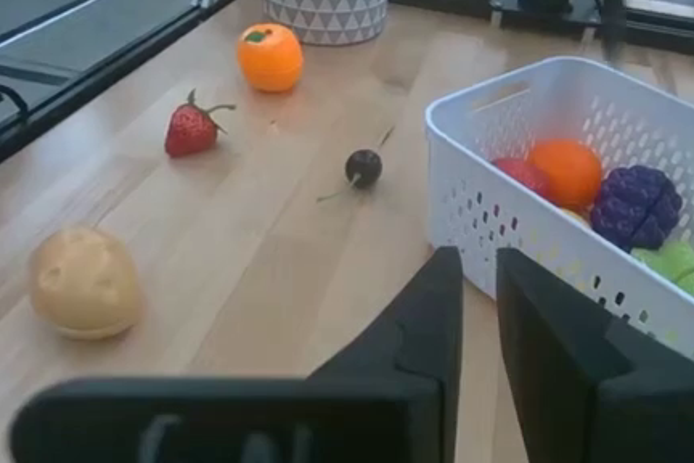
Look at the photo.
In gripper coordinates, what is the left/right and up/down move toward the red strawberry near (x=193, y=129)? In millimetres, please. left by 162 mm, down by 27 mm
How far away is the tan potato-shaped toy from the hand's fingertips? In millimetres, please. 197 mm
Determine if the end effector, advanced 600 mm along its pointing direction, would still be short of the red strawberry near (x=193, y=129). no
